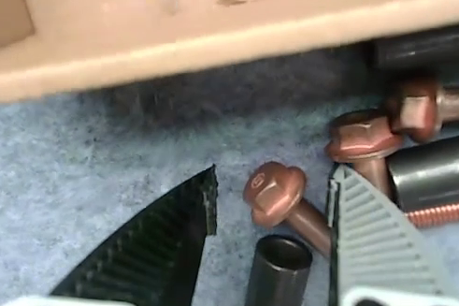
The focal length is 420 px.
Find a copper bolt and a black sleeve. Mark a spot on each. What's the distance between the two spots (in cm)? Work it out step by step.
Copper bolt: pixel (280, 201), depth ≈ 11.5 cm
Black sleeve: pixel (277, 290), depth ≈ 12.6 cm
Difference across the image ≈ 2.9 cm
Depth difference = 12.6 - 11.5 = 1.1 cm
Distance = sqrt(difference across the image^2 + depth difference^2) = sqrt(2.9^2 + 1.1^2) = 3.1 cm
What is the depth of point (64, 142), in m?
0.130
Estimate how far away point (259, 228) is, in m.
0.137
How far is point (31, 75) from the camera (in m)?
0.068
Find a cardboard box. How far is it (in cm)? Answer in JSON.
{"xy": [217, 44], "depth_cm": 6.6}
